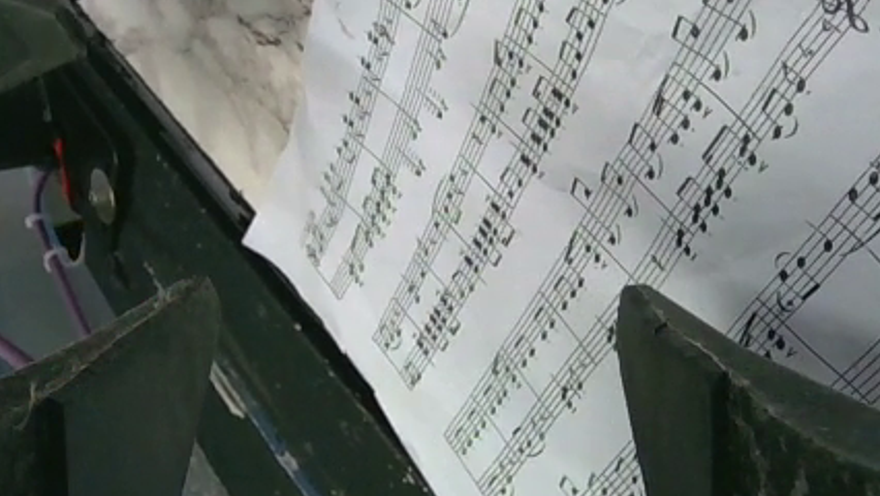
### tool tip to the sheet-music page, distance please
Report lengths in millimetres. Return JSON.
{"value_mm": 78}

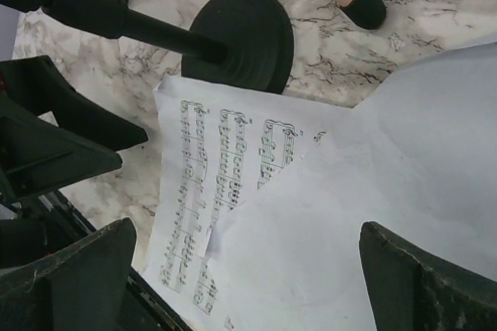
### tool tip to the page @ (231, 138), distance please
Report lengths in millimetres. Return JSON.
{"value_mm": 169}

